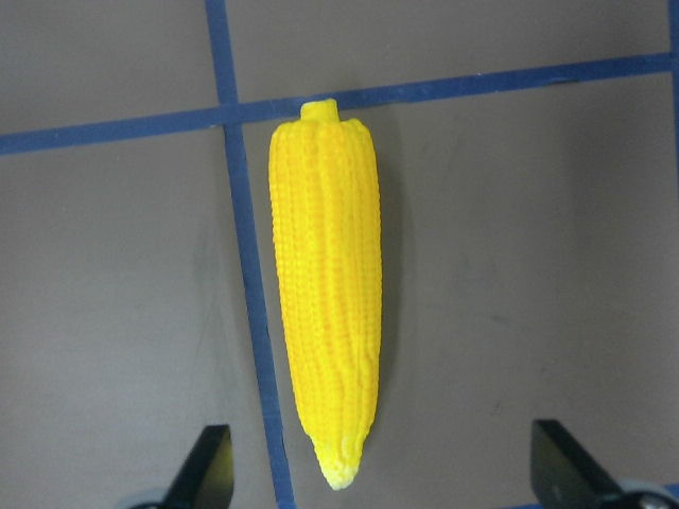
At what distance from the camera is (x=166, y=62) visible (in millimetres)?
244

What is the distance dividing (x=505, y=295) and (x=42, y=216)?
24.4cm

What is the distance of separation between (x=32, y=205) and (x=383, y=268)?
18.3cm

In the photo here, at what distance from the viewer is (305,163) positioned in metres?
0.208

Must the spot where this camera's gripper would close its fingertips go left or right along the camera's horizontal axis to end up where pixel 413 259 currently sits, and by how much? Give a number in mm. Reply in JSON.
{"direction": "right", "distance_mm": 26}

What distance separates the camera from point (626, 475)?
27.7 cm

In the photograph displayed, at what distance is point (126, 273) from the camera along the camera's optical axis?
0.841 ft

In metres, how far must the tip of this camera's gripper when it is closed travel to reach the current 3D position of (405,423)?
0.117

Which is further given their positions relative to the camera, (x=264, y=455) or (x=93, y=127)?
(x=264, y=455)

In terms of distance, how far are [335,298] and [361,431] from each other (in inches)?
2.69

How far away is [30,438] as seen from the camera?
265mm

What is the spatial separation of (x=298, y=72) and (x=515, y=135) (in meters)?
0.114

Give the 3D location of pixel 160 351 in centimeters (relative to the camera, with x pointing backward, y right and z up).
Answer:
(-26.2, -9.6, -5.1)

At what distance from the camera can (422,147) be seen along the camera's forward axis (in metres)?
0.252

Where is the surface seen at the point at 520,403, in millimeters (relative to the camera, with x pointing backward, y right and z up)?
(-270, 98, -81)

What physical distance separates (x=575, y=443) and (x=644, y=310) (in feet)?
0.570

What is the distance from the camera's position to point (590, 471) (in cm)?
11.4

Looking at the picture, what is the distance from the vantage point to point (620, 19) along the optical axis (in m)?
0.246

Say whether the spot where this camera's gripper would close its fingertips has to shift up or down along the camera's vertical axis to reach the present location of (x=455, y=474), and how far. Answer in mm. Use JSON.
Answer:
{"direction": "down", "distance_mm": 64}

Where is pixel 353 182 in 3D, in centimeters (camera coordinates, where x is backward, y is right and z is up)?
(-21.0, 0.6, 3.1)

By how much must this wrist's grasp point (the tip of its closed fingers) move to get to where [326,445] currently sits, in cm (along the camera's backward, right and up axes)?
(-7.3, -1.9, -3.2)

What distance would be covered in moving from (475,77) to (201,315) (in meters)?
0.187

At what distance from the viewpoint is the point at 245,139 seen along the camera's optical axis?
250 mm
